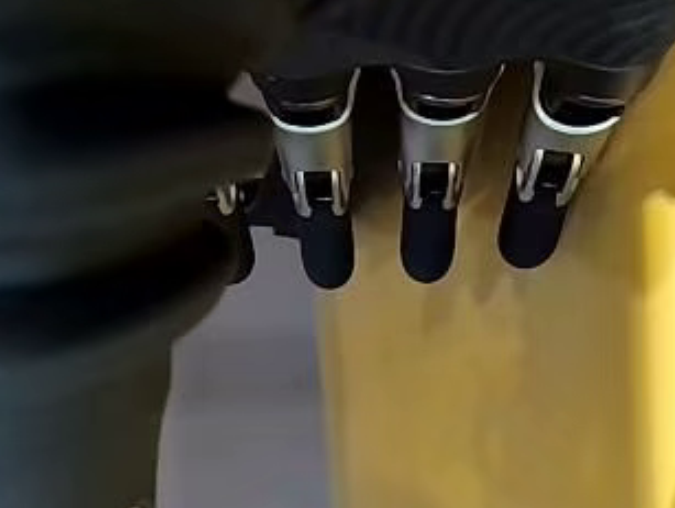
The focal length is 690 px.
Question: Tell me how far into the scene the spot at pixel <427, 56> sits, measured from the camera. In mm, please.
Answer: Approximately 92 mm

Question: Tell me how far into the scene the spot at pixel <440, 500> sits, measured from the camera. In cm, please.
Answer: Approximately 20.0 cm

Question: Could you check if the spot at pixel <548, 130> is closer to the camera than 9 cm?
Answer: Nope

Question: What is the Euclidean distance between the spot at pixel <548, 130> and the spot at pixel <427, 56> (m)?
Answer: Approximately 0.032 m

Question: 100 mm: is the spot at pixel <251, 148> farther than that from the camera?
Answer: Nope

